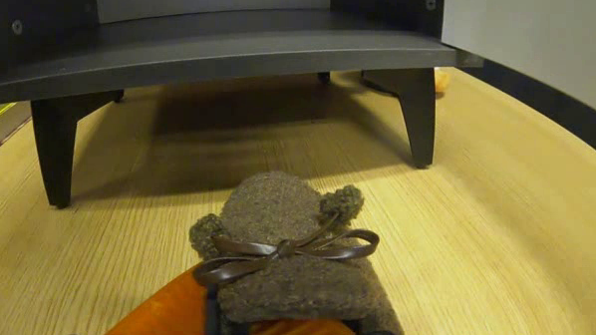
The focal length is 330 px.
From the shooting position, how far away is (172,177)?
259 mm

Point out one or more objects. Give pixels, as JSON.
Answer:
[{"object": "brown woolly shoe", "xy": [287, 250]}]

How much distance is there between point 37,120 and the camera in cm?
16.6

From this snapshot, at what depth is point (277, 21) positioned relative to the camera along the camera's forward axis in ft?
0.972

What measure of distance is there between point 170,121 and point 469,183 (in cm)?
32.5

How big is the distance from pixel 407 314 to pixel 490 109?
15.73 inches

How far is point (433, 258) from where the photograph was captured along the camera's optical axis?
0.203 metres

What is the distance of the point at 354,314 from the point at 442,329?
0.333ft

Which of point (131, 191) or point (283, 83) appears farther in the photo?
point (283, 83)

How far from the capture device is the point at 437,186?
0.272 meters

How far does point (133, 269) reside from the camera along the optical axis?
0.572 ft

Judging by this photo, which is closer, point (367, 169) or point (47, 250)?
point (47, 250)

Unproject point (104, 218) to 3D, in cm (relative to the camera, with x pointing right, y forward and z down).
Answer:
(-13.8, 20.7, 4.8)

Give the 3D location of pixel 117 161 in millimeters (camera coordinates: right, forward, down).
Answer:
(-167, 271, -4)

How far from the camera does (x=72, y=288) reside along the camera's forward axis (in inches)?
5.90

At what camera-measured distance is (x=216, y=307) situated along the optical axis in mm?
101

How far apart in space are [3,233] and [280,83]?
0.414m

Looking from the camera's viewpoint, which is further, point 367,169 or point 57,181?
point 367,169
